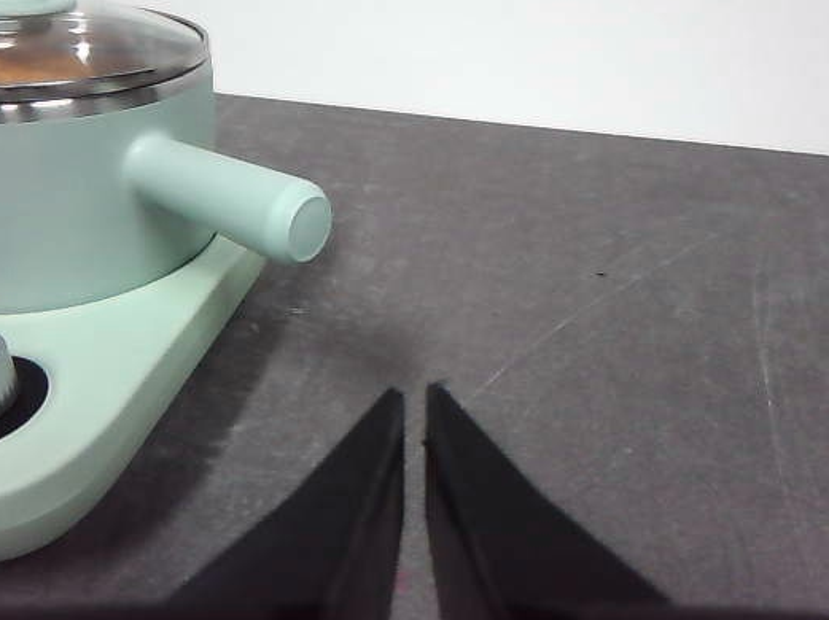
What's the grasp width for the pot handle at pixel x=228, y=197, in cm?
2.9 cm.
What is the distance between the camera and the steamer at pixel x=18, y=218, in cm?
27.2 cm.
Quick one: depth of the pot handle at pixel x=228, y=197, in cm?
25.9 cm.
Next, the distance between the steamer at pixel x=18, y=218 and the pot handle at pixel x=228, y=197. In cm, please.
8.3 cm.
